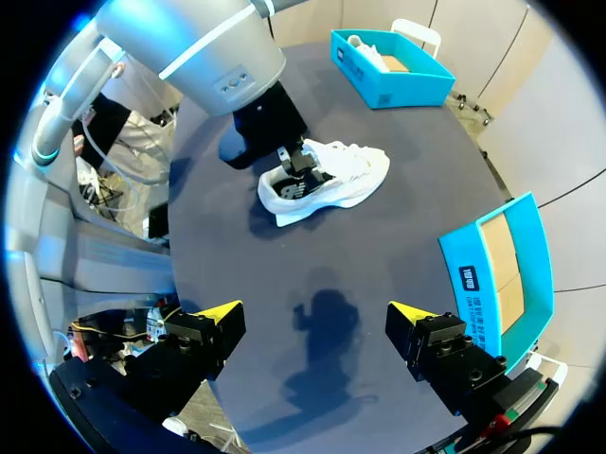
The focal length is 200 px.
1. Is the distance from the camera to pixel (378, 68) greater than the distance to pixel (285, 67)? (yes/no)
No
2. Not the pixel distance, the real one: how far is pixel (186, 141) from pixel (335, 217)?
54.6 centimeters
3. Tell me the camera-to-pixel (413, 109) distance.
49.6 centimeters
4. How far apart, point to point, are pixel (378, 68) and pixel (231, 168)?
46.5 centimeters
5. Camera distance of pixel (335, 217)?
42.5 centimeters
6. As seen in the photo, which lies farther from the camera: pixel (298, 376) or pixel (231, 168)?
Pixel (231, 168)
